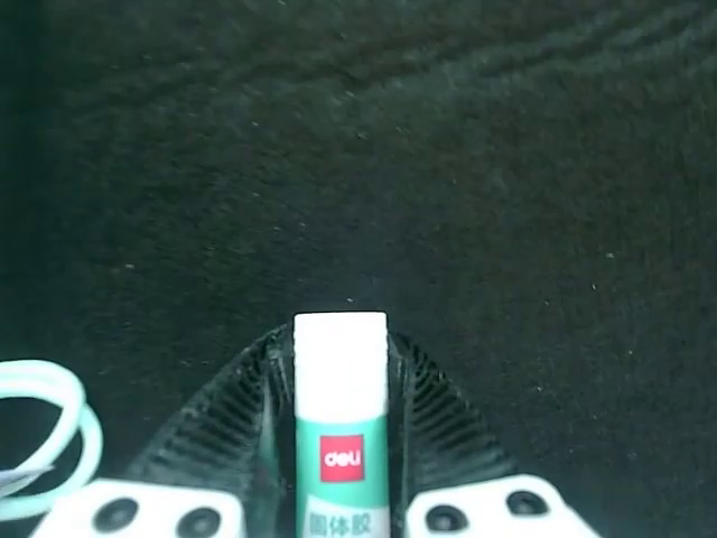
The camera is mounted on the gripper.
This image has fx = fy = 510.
Prompt: Please give distance of point (x=571, y=122) from point (x=458, y=52). Answer in millimetres. Use a full sentence.
Response: The Euclidean distance from point (x=571, y=122) to point (x=458, y=52) measures 43 mm.

Prompt: Tell me the distance from the camera to the glue stick near (x=342, y=392). Answer in millimetres. Use a full sentence.
Response: The glue stick near (x=342, y=392) is at a depth of 112 mm.

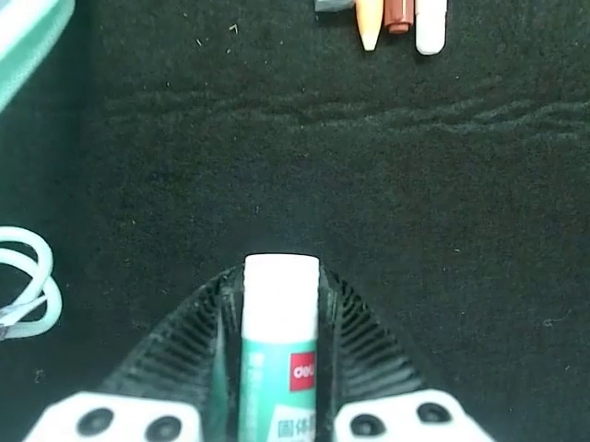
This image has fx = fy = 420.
Prompt: Please give distance of point (x=378, y=407) from the glue stick near (x=280, y=318). Answer in millimetres. Use a full sentence.
Response: The Euclidean distance from point (x=378, y=407) to the glue stick near (x=280, y=318) measures 41 mm.

Prompt: Tell me the distance from the camera to point (x=281, y=277). Answer in millimetres. Use a full sentence.
Response: Point (x=281, y=277) is at a depth of 117 mm.

